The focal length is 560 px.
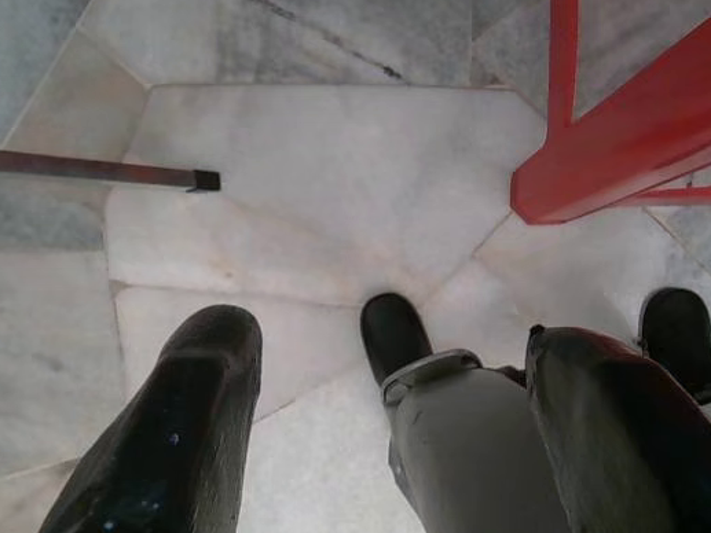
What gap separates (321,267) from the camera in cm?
64.8

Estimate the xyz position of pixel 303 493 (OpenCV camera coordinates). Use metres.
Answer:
(-0.061, 0.268, 0.649)

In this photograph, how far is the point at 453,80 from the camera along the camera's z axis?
64.0cm

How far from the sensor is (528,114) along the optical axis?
2.090 feet

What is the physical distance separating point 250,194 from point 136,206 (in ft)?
0.45

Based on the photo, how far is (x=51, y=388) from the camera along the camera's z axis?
0.66 meters

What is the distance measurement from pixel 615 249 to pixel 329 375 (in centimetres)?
35.8

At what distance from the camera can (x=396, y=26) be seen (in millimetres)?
641

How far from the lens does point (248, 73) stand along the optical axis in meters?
0.65

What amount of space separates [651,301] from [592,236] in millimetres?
99

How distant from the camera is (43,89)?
65.4cm

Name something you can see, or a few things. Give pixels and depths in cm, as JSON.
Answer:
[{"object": "metal bar", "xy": [52, 164], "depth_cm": 49.5}, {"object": "red stool", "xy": [670, 117], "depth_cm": 35.4}]

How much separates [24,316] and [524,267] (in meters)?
0.59

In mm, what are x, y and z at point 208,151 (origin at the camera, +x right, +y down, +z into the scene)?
(-171, -134, 649)

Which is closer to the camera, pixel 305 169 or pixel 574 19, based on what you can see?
pixel 574 19

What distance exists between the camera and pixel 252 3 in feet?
2.12

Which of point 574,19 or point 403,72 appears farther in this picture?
point 403,72

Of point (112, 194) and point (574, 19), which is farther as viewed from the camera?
point (112, 194)
